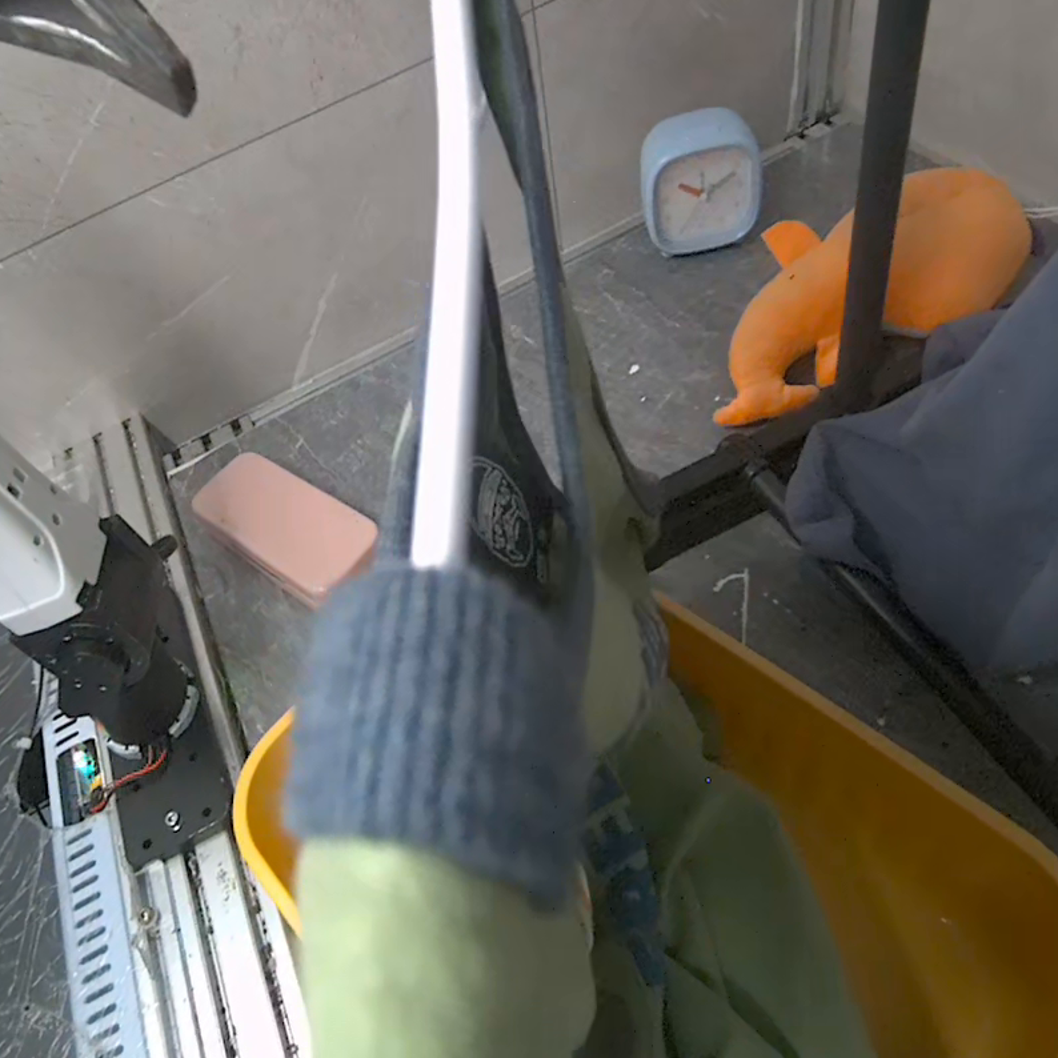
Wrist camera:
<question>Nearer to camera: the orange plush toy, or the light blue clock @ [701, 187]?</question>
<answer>The orange plush toy.</answer>
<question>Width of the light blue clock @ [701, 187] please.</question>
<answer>Approx. 3.8 inches.</answer>
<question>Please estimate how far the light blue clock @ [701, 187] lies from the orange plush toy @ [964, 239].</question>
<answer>Approx. 8.2 inches.</answer>
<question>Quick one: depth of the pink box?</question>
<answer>Approx. 25.7 inches.</answer>
